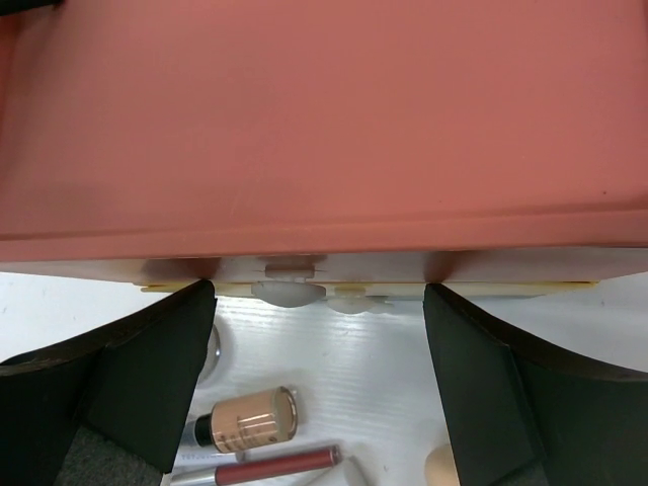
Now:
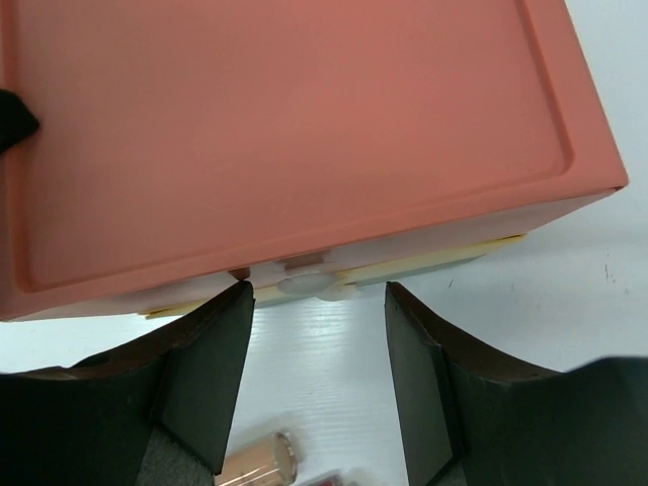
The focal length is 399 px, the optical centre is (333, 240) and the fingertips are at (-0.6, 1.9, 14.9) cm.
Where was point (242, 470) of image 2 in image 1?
[239, 415]
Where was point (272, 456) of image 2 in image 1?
[272, 408]
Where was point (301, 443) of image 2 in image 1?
[306, 404]
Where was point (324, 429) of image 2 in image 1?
[332, 395]
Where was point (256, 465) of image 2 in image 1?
[254, 413]
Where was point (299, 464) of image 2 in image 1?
[299, 425]
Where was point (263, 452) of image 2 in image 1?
[262, 402]
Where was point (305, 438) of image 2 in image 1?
[311, 400]
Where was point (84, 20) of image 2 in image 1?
out of view
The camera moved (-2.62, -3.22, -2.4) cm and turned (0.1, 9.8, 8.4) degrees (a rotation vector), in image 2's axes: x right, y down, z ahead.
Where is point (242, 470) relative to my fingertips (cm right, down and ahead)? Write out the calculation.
Match in image 1: (239, 415)
Lens distortion: small
Corrected for the turn = (239, 415) rotated by (-0.1, -9.8, -8.4) degrees = (192, 443)
Parallax in x = 192 - 242 = -50 px
Pixels from centre = 192 - 333 = -141 px
Depth = (focal length * move right - pixels from centre * move ahead) / parallax = (399 * (-2.62) - (-141) * (-2.4)) / (-50) = (-1045.38 - 338.4) / (-50) = -1383.78 / (-50) = 27.7 cm
Right of the camera ~ -6.4 cm
Down from the camera ~ 16.2 cm
Offset = (right, down, depth) - fingertips = (-6.4, 16.2, 27.7) - (-0.6, 1.9, 14.9) = (-5.8, 14.3, 12.8) cm
Would the fingertips close on that exact spot? no
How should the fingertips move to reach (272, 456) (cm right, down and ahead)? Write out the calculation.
Match in image 1: (272, 408)
Lens distortion: small
Corrected for the turn = (272, 408) rotated by (-0.1, -9.8, -8.4) degrees = (227, 427)
Parallax in x = 227 - 272 = -45 px
Pixels from centre = 227 - 333 = -106 px
Depth = (focal length * move right - pixels from centre * move ahead) / parallax = (399 * (-2.62) - (-106) * (-2.4)) / (-45) = (-1045.38 - 254.4) / (-45) = -1299.78 / (-45) = 28.9 cm
Right of the camera ~ -4.4 cm
Down from the camera ~ 15.8 cm
Offset = (right, down, depth) - fingertips = (-4.4, 15.8, 28.9) - (-0.6, 1.9, 14.9) = (-3.8, 13.9, 14.0) cm
Would the fingertips close on that exact spot? no
